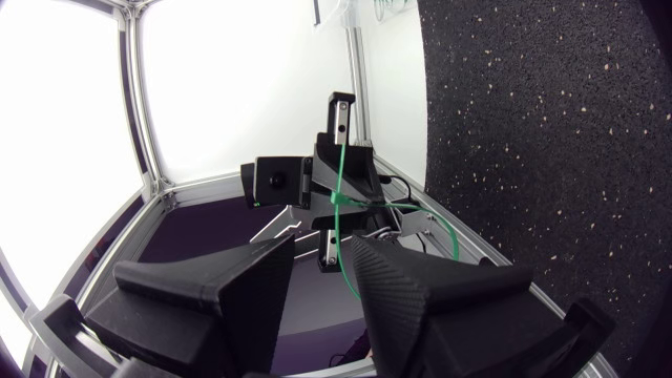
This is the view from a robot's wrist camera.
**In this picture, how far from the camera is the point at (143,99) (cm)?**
Roughly 60.8 cm.

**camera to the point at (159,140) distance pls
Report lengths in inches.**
I'd estimate 26.9 in.

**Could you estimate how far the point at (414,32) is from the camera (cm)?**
Approximately 41.1 cm.

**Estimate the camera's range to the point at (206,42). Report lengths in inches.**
Its depth is about 24.1 in.

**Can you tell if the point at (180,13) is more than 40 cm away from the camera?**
Yes.

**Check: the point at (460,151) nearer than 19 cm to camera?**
No.

